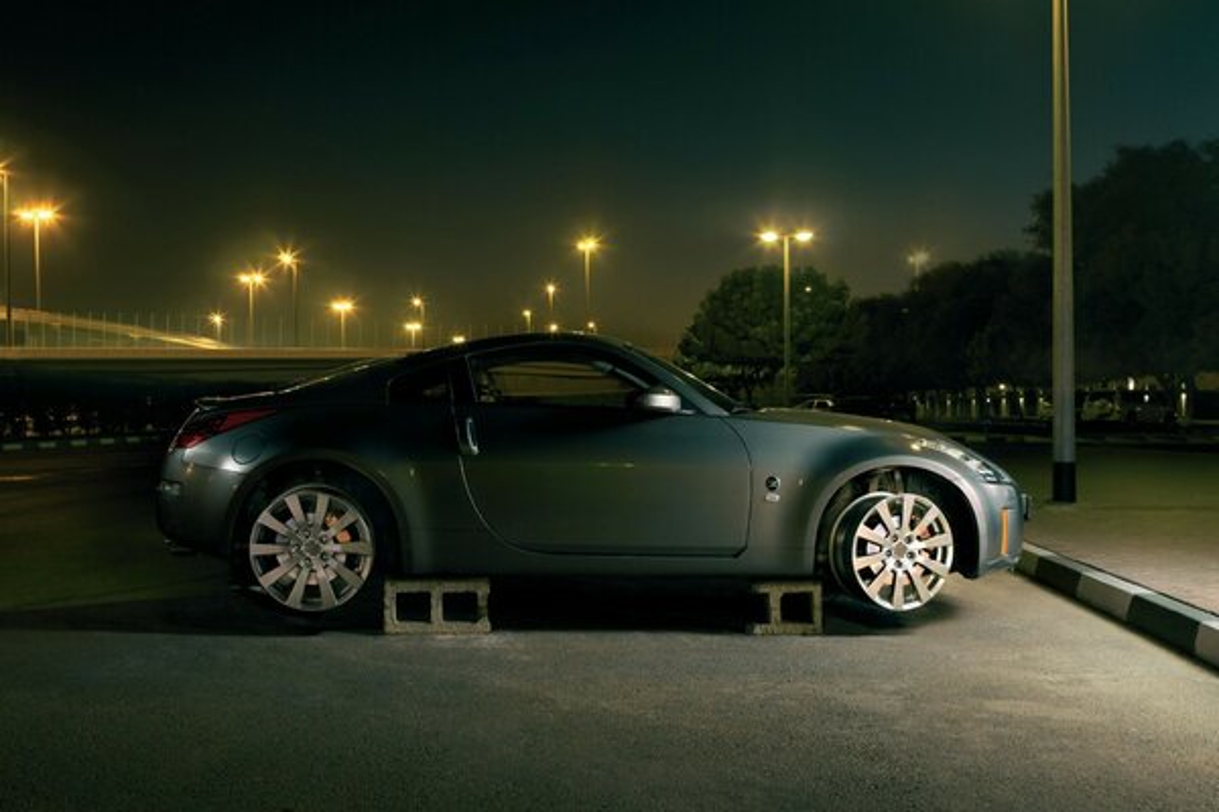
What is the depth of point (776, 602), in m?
7.000
